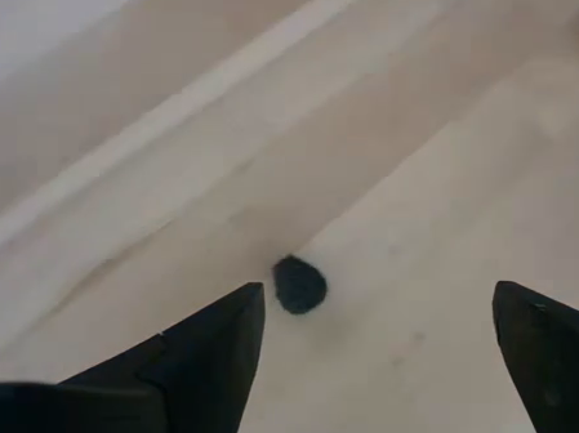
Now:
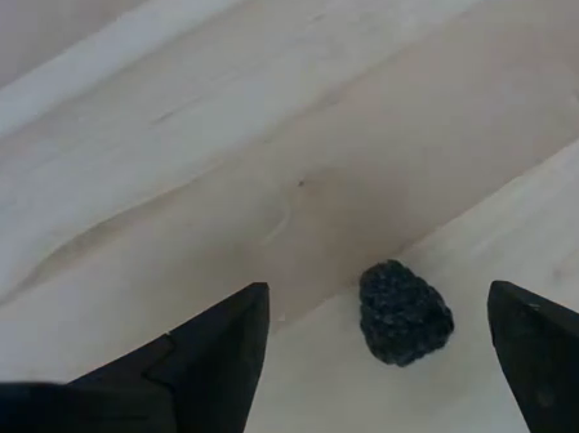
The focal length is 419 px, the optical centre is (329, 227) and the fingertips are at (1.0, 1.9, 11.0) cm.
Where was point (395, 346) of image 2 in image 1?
[296, 303]
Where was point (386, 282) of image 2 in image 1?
[288, 267]
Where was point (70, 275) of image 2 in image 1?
[93, 293]
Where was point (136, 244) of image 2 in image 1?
[134, 269]
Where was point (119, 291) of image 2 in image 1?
[125, 301]
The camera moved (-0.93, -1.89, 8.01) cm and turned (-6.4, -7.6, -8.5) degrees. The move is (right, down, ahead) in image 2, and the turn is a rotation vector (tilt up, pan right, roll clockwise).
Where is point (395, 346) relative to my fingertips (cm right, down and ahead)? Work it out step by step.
Match in image 1: (296, 303)
Lens distortion: small
Corrected for the turn = (296, 303) rotated by (6.4, 7.6, 8.5) degrees = (344, 254)
Parallax in y = 254 − 346 = -92 px
Pixels from centre = 254 − 227 = 27 px
Depth = (focal length × move down − pixels from centre × move ahead) ÷ parallax = (419 × (-1.89) − 27 × 8.01) ÷ (-92) = (-791.91 − 216.27) ÷ (-92) = -1008.18 ÷ (-92) = 11.0 cm
Right of the camera = (x − centre x) × depth ÷ focal length = (395 − 329) × 11.0 ÷ 419 = 1.7 cm
Down from the camera = (y − centre y) × depth ÷ focal length = (346 − 227) × 11.0 ÷ 419 = 3.1 cm
Offset = (right, down, depth) − fingertips = (1.7, 3.1, 11.0) − (1.0, 1.9, 11.0) = (0.7, 1.2, 0.0) cm
Between the fingers? maybe
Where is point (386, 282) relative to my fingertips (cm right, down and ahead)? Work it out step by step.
Match in image 1: (288, 267)
Lens distortion: small
Corrected for the turn = (288, 267) rotated by (6.4, 7.6, 8.5) degrees = (342, 218)
Parallax in y = 218 − 282 = -64 px
Pixels from centre = 218 − 227 = -9 px
Depth = (focal length × move down − pixels from centre × move ahead) ÷ parallax = (419 × (-1.89) − (-9) × 8.01) ÷ (-64) = (-791.91 − (-72.09)) ÷ (-64) = -719.82 ÷ (-64) = 11.2 cm
Right of the camera = (x − centre x) × depth ÷ focal length = (386 − 329) × 11.2 ÷ 419 = 1.5 cm
Down from the camera = (y − centre y) × depth ÷ focal length = (282 − 227) × 11.2 ÷ 419 = 1.5 cm
Offset = (right, down, depth) − fingertips = (1.5, 1.5, 11.2) − (1.0, 1.9, 11.0) = (0.5, -0.4, 0.2) cm
Between the fingers? yes
